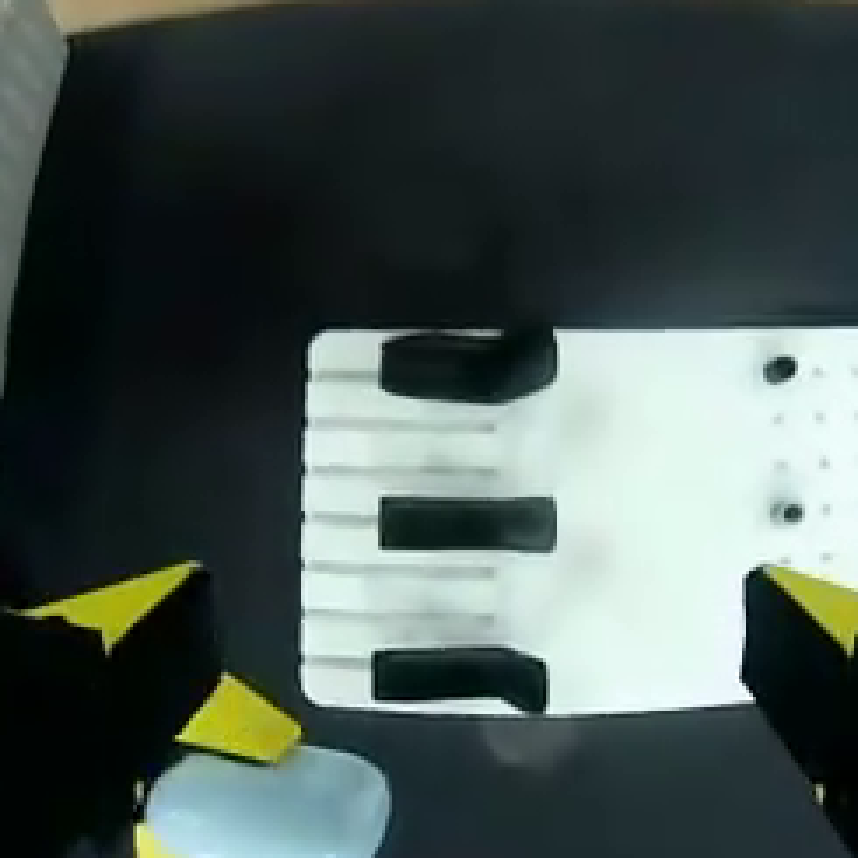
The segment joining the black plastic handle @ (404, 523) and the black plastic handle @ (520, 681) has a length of 72 millimetres.
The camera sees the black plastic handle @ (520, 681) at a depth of 239 millimetres.
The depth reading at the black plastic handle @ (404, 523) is 264 millimetres.
